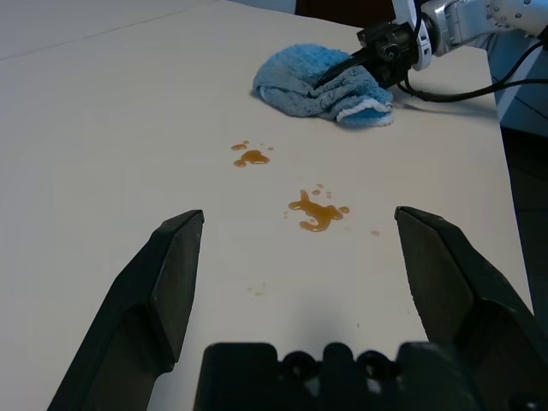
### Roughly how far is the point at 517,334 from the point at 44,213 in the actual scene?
About 0.248m.

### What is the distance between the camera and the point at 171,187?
Its depth is about 0.252m.

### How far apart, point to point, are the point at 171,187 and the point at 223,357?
Approximately 0.208m.

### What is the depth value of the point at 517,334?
It's 0.067m away.

